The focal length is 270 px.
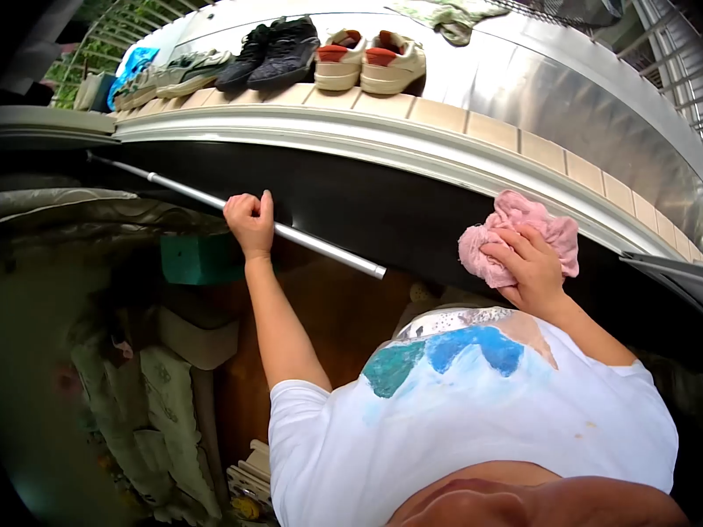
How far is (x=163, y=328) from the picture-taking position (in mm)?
1262

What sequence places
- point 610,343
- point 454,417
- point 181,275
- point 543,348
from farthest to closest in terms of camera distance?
1. point 181,275
2. point 610,343
3. point 543,348
4. point 454,417

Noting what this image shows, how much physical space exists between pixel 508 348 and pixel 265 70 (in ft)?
2.102

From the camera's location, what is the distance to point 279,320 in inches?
14.84

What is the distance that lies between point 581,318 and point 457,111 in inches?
16.24

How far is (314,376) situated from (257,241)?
0.716ft

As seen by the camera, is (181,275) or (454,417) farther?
(181,275)

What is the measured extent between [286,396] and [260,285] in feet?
0.564

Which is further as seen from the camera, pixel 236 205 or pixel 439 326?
pixel 236 205

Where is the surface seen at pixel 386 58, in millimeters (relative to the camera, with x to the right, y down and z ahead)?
(57, -376, 387)

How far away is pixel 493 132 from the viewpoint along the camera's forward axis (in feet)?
1.303

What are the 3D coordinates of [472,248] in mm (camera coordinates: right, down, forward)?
(159, -21, 331)

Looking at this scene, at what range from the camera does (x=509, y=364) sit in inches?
8.24

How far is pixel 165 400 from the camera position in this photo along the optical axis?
4.495 feet

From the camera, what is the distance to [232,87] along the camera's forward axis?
0.528 meters

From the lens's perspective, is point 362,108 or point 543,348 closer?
point 543,348

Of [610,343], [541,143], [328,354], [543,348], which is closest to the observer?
[543,348]

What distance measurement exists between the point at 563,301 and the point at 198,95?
919mm

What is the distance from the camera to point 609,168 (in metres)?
0.971

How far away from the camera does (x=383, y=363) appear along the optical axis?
287 millimetres

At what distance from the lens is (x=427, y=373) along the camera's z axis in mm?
244

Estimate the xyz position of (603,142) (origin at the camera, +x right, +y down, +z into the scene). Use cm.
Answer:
(131.6, -67.0, 84.3)

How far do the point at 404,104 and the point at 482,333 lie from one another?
1.372ft
